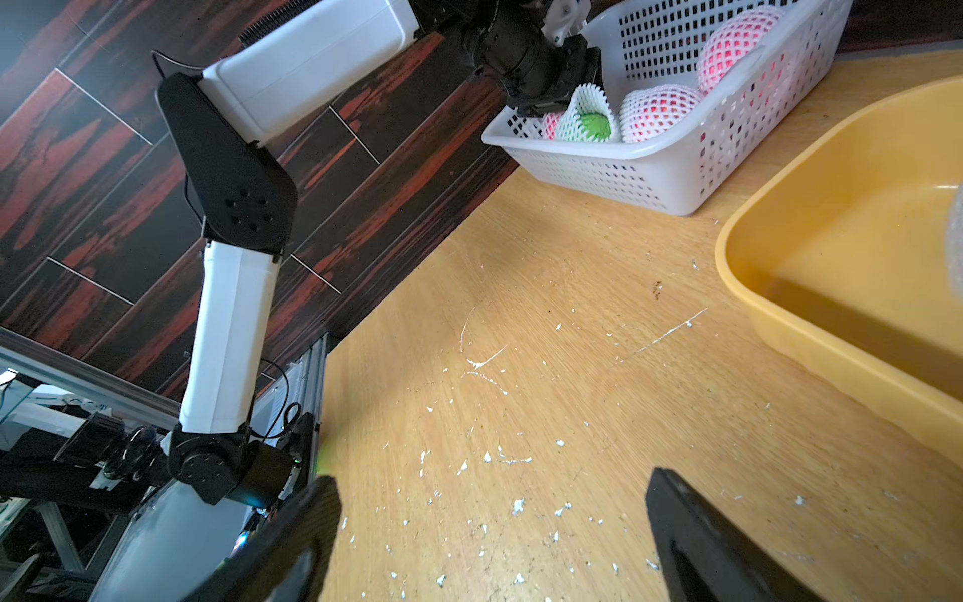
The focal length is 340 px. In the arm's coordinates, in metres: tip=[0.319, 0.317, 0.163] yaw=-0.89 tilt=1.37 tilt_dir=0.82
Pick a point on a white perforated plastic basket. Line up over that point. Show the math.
White perforated plastic basket: at (663, 174)
Spot straight below the gripper: (651, 598)
Offset right in the image ≈ 0.112 m
Offset up in the image ≈ 0.224 m
Image right, in the arm's axes = (cos(yaw), sin(yaw)) = (cos(-0.89), sin(-0.89)) = (0.629, -0.777)
Image up, in the arm's axes = (-sin(yaw), cos(yaw)) = (0.777, 0.629)
Move = offset right × image right + offset up × image up = 0.112 × (0.629, -0.777) + 0.224 × (0.777, 0.629) = (0.244, 0.054) m
New position = tip + move = (0.319, 0.317) + (0.244, 0.054) = (0.563, 0.371) m
Distance to move = √(0.244² + 0.054²) = 0.250 m
Lined up before the move (within 0.02 m)? 0.250 ≥ 0.02, so no
